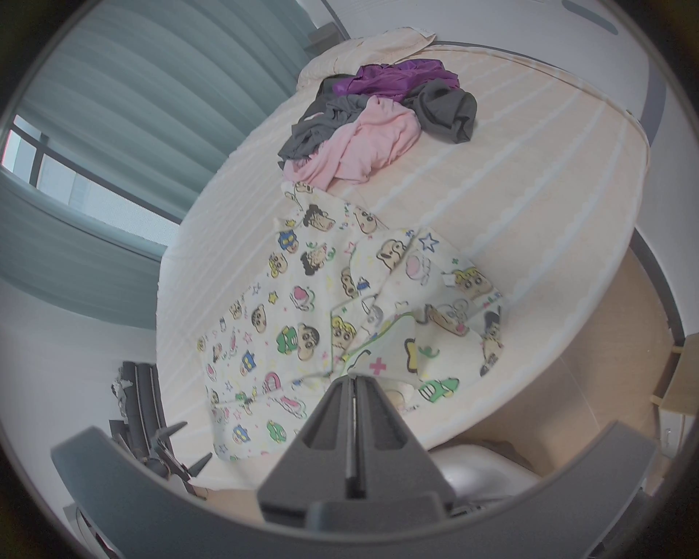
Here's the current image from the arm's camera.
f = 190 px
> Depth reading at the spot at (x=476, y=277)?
0.197 metres.
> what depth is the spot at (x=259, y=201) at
0.482 metres.
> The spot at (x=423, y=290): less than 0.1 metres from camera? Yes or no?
No.
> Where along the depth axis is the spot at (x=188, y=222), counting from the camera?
0.893 metres.
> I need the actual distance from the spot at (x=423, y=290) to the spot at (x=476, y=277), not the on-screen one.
0.067 metres.
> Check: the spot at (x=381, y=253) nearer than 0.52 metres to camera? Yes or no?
Yes.
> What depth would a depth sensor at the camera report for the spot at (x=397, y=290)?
0.245 metres.
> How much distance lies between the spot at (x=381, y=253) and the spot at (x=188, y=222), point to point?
1.242 metres.
